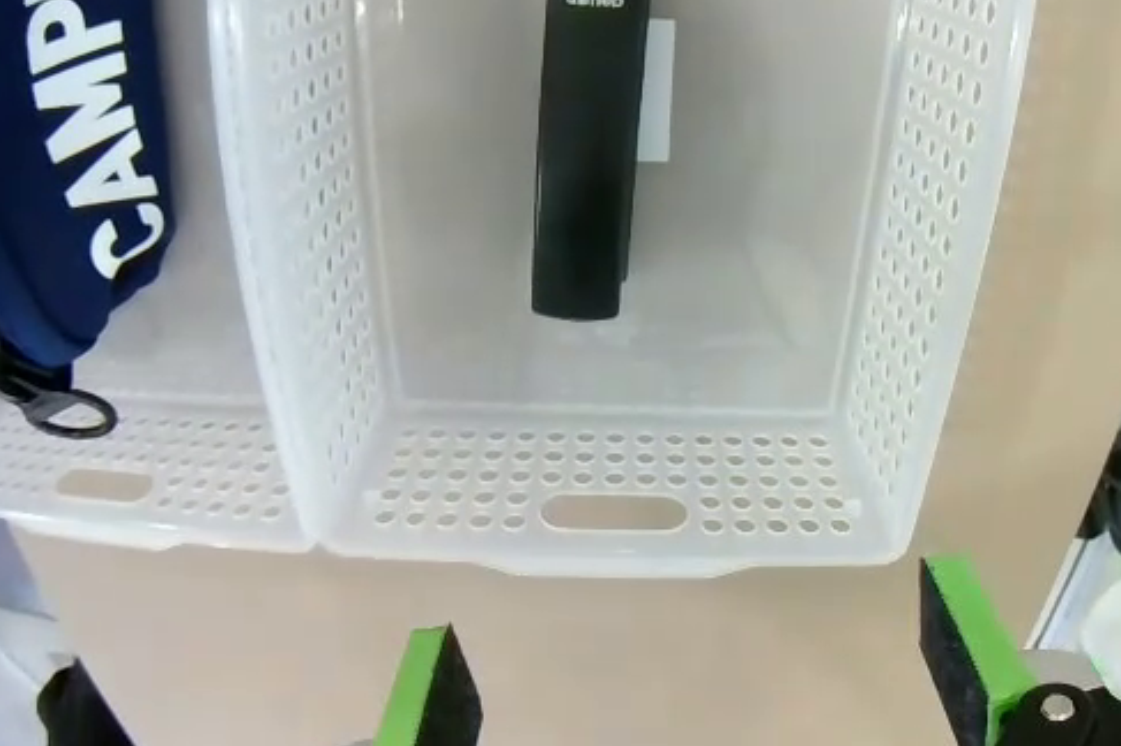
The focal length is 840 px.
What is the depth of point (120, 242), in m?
0.240
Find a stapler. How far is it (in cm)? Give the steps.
Pixel: (592, 127)
Opposite edges: (539, 127), (635, 135)
Span in the image = sqrt((635 - 539)^2 + (135 - 127)^2) = 96 px
Real span: about 2.8 cm
Depth = focal length * real span / span in the image = 840 * 2.8 / 96 = 24.5 cm
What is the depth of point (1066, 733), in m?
0.087
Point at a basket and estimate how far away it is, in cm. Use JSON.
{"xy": [956, 173], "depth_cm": 23.7}
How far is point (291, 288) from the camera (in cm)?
23.8
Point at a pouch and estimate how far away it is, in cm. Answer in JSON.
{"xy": [44, 86], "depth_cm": 20.2}
